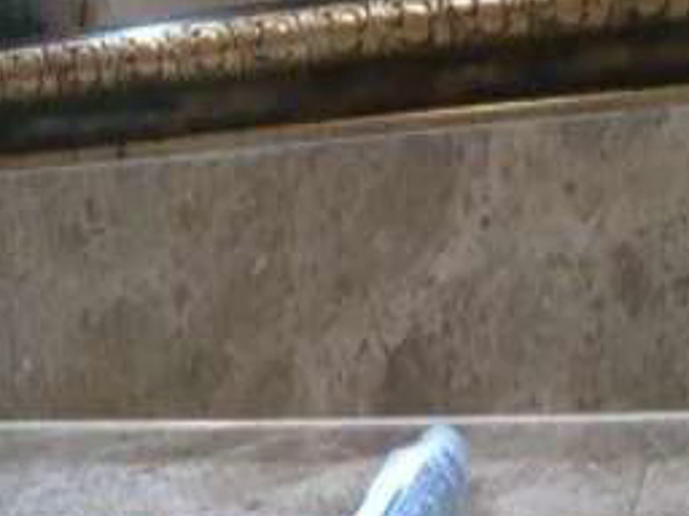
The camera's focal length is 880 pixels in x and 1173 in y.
* **the spot at <413, 165> vs the spot at <52, 377> closest:** spot at <413, 165>
* **depth margin the spot at <14, 455> over the spot at <534, 487> (m):** 0.136
* **farther-by the spot at <133, 151> vs the spot at <531, 14> (m):** 0.100
* **depth of the spot at <453, 404> (m):** 0.484
* **Distance (the spot at <14, 455>, the spot at <52, 377>) (m):** 0.048
